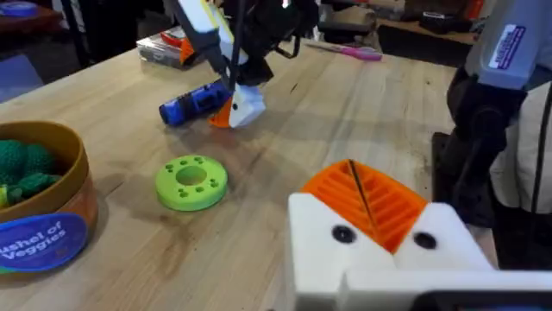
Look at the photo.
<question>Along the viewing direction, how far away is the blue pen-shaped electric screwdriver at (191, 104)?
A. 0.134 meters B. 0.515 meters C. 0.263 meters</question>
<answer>B</answer>
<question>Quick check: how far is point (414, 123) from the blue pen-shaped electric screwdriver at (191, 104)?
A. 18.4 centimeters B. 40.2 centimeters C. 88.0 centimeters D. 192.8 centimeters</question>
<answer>B</answer>
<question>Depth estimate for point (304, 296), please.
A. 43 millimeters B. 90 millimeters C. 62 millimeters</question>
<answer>B</answer>
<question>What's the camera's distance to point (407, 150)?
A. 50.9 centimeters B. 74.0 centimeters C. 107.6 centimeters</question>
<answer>A</answer>
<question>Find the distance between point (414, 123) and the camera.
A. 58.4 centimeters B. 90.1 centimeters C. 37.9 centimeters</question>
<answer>A</answer>
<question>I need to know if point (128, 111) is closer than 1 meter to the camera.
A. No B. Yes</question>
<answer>B</answer>
